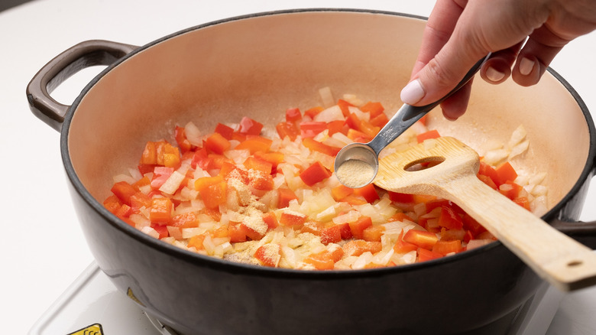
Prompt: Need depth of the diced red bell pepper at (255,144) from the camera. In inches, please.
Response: Close to 19 in.

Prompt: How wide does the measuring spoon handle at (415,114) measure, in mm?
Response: 10 mm wide.

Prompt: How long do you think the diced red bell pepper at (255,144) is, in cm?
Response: I'd put the diced red bell pepper at (255,144) at 2 cm.

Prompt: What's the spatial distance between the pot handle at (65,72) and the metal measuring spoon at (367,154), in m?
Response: Estimated: 0.16 m.

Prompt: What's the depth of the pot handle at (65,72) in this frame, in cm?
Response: Depth: 44 cm.

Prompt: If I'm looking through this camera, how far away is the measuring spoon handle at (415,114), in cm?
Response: Close to 41 cm.

